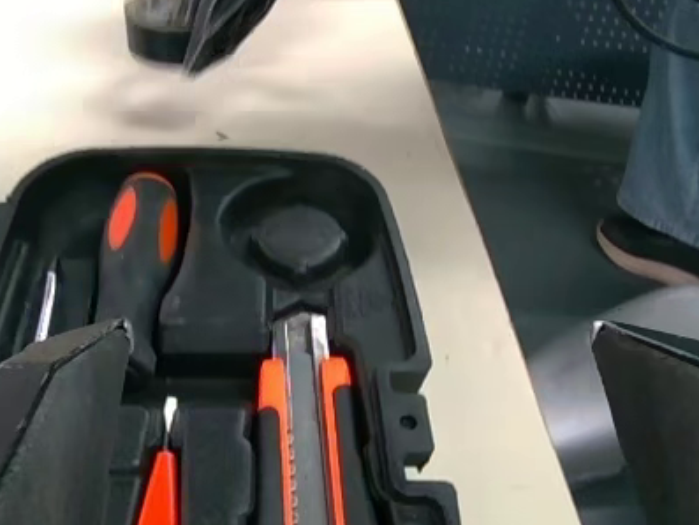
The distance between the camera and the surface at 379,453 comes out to 194 mm.
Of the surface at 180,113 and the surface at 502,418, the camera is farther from the surface at 180,113.
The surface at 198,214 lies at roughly 256 mm from the camera.
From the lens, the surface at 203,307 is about 226 mm away.
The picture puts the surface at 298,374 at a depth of 213 mm.
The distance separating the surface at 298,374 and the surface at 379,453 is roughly 36 mm.
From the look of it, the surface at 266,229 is 260 mm from the camera.
